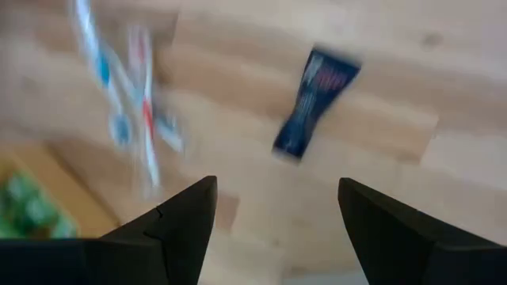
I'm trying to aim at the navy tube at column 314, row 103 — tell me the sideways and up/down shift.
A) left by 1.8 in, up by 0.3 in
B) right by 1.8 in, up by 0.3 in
B
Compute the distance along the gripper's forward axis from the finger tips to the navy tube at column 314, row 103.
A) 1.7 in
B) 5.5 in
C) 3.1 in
B
